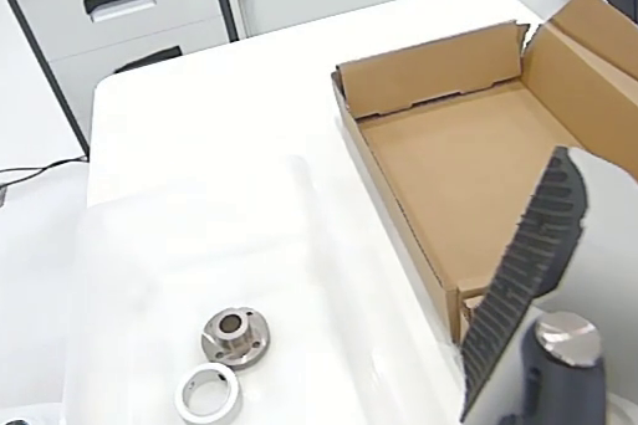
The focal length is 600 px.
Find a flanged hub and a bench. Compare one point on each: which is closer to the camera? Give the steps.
Flanged hub: at (234, 331), depth ≈ 48.7 cm
Bench: at (239, 133), depth ≈ 70.8 cm
Comparison: 48.7 < 70.8
Closer to the camera: flanged hub
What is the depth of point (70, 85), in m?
1.164
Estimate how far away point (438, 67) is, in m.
0.654
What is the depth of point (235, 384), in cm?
44.6
